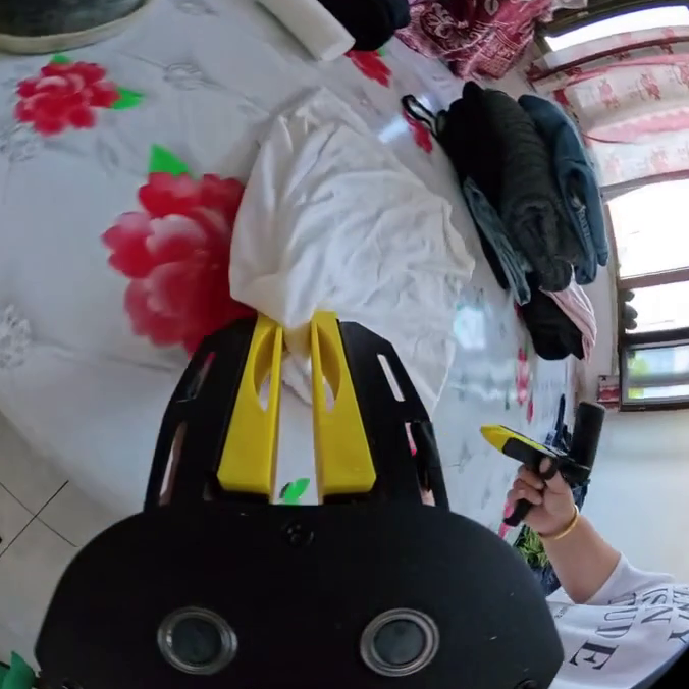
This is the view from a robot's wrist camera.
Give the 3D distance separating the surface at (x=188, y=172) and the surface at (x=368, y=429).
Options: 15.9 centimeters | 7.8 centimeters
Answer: 15.9 centimeters
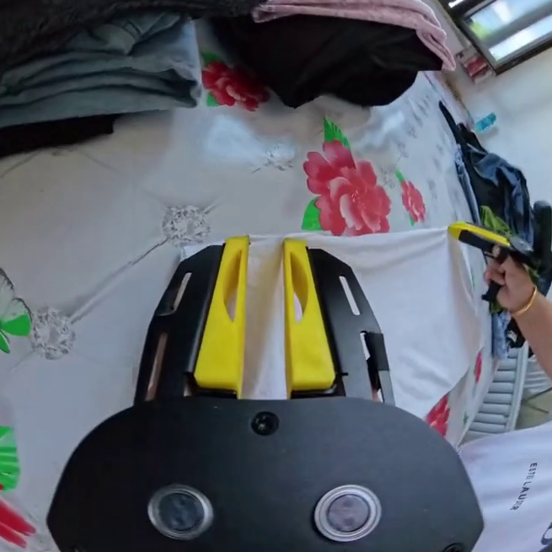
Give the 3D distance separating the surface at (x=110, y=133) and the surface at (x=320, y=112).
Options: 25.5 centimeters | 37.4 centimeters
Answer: 25.5 centimeters
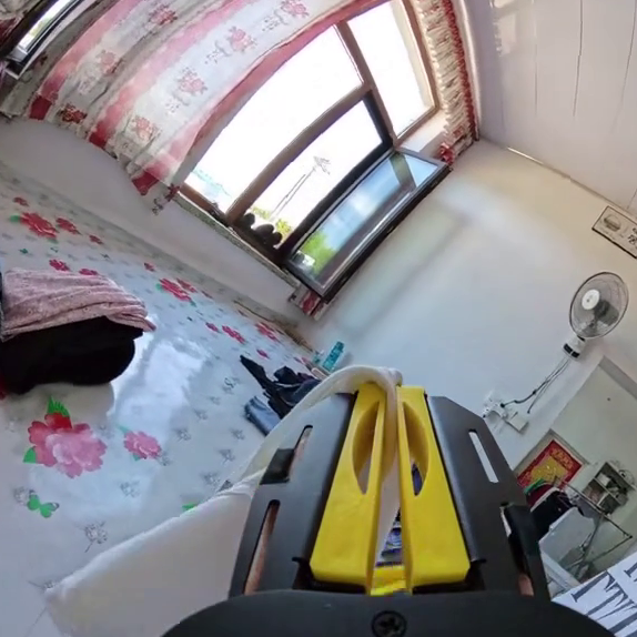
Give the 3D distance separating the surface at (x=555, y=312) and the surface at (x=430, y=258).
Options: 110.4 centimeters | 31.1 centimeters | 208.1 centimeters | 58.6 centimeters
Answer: 110.4 centimeters
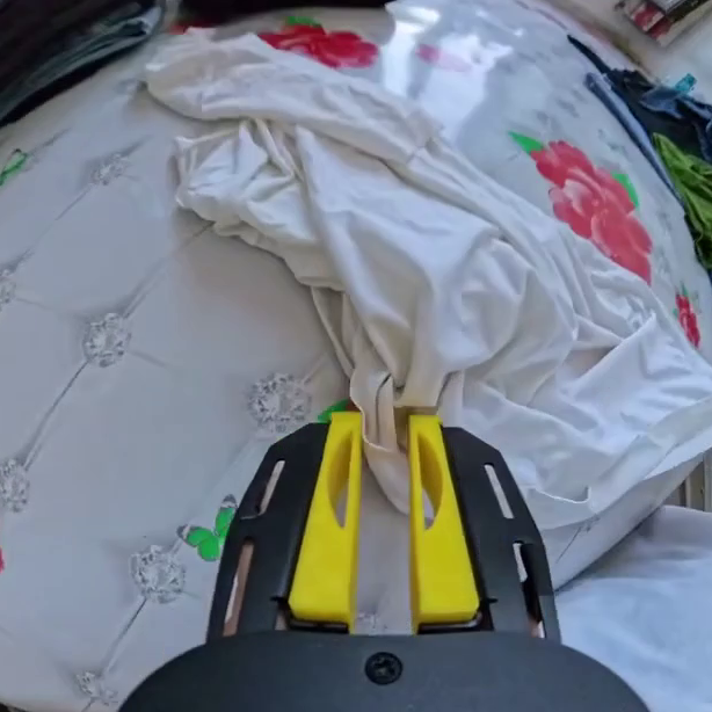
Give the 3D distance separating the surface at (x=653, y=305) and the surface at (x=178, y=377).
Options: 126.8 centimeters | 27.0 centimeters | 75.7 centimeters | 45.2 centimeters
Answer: 45.2 centimeters
